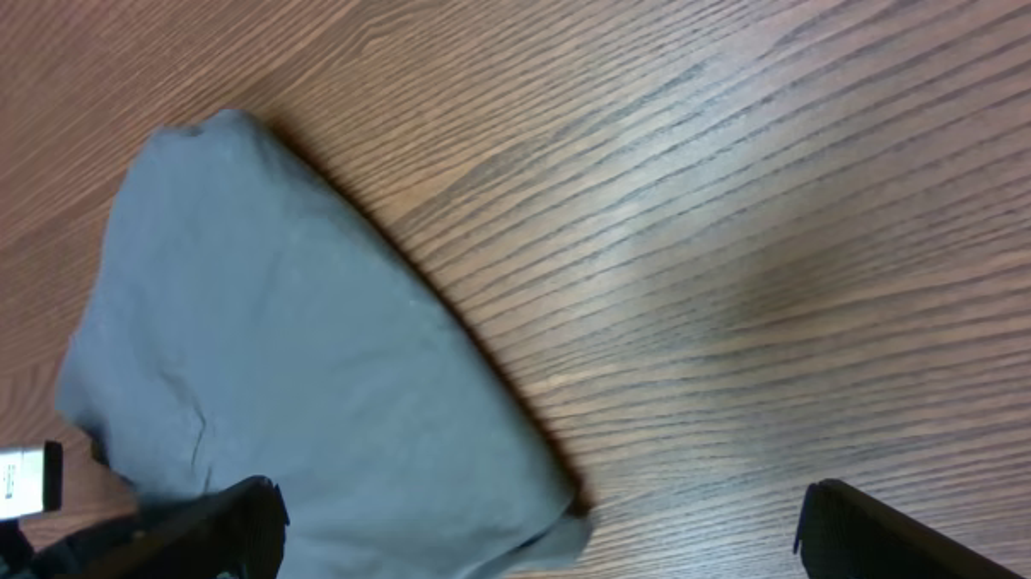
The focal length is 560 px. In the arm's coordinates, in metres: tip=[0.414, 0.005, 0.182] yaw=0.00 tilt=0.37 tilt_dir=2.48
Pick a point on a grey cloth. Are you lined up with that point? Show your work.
Grey cloth: at (270, 359)
Where the gripper would land: (655, 300)
Gap right in the picture ≈ -0.239 m
Gap up in the picture ≈ -0.052 m
Picture right, in the arm's axes = (cos(yaw), sin(yaw)) = (cos(0.00), sin(0.00)) = (1.000, 0.000)
Picture up, in the arm's axes = (-sin(yaw), cos(yaw)) = (0.000, 1.000)
Move = gap right × picture right + gap up × picture up = -0.239 × (1.000, 0.000) + (-0.052) × (0.000, 1.000) = (-0.239, -0.052) m
New position = tip + move = (0.414, 0.005) + (-0.239, -0.052) = (0.175, -0.047) m
Length of the move = √((-0.239)² + (-0.052)²) = 0.245 m
Lined up (within 0.02 m)? 0.245 ≥ 0.02, so no
